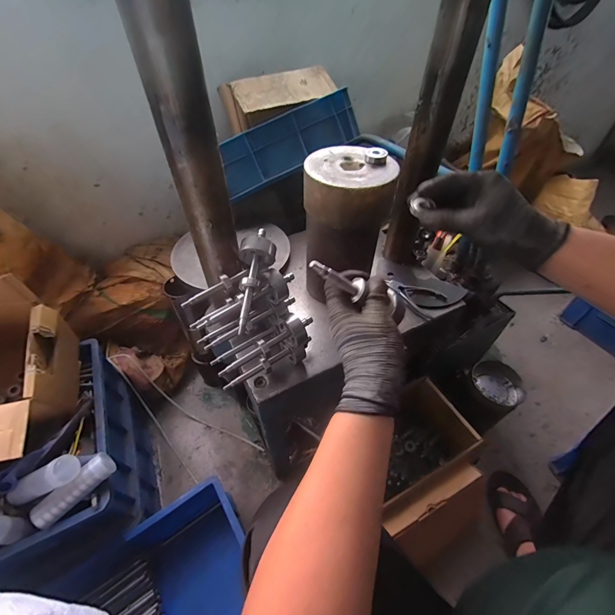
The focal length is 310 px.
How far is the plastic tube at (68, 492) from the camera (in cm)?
52.9
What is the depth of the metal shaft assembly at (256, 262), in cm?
43.8
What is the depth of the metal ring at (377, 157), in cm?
49.4
